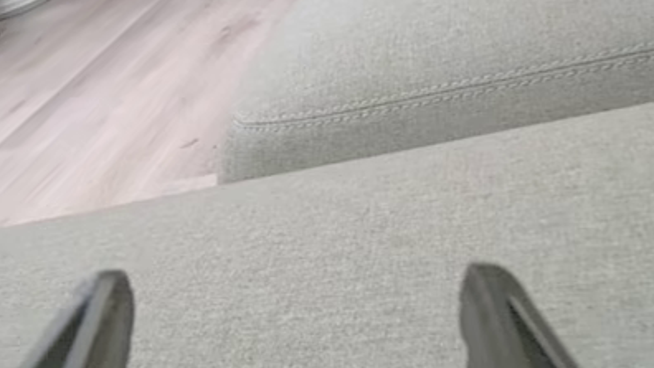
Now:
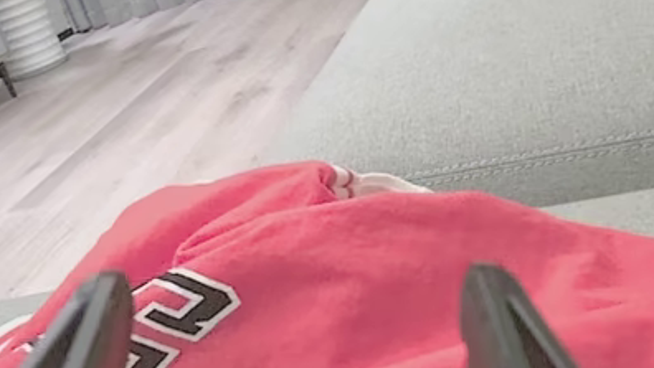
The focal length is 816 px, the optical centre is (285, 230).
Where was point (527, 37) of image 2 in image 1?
out of view
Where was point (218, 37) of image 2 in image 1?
out of view
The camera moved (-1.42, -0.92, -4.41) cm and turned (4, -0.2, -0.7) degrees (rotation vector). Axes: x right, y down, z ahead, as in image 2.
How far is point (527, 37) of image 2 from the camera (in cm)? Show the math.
Same point in image 1: out of view, so can't triangulate
Depth ≈ 62.9 cm
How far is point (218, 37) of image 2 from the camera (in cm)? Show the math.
Same point in image 1: out of view, so can't triangulate
Depth ≈ 283.9 cm
